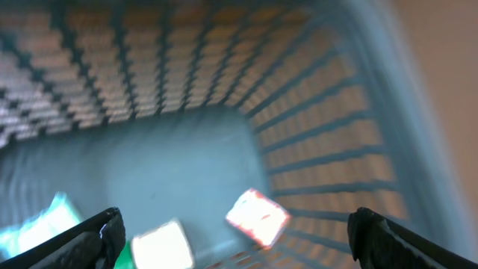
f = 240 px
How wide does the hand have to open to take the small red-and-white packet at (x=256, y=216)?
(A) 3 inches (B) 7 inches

(A) 3 inches

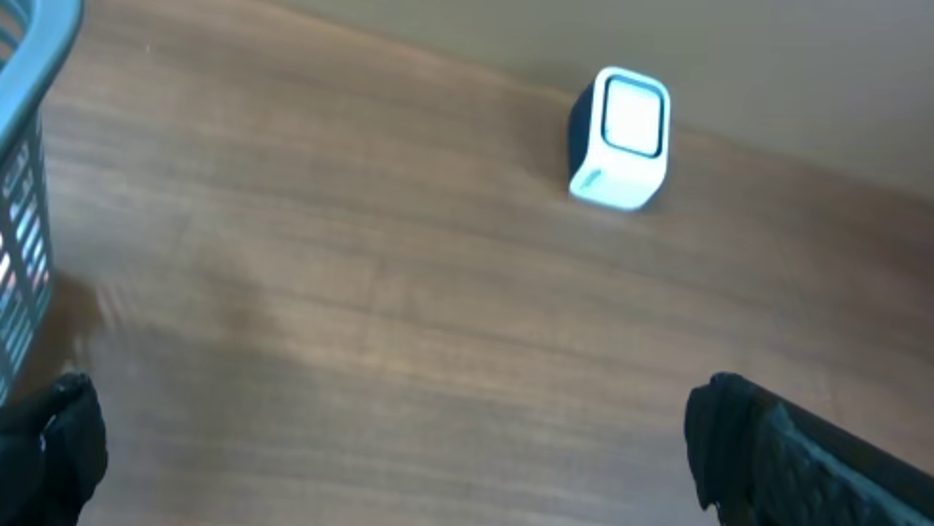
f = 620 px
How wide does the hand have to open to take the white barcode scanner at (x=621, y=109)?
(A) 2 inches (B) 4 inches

(B) 4 inches

